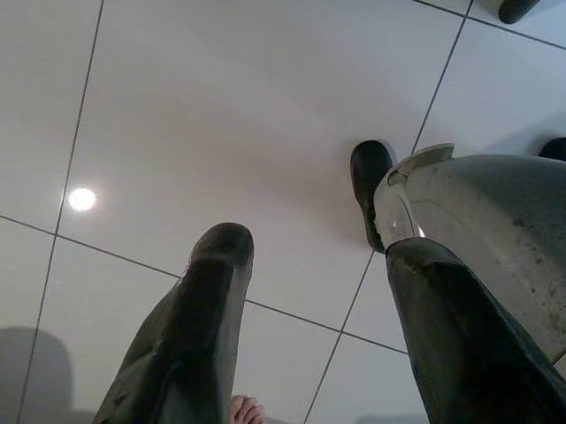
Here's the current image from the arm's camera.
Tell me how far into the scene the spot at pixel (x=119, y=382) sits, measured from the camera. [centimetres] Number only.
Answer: 5.7
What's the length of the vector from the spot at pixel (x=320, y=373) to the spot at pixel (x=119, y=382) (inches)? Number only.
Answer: 28.3
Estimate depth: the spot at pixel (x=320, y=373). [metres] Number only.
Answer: 0.708
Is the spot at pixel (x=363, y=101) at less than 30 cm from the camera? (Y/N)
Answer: N
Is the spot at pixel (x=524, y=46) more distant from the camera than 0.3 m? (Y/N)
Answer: Y
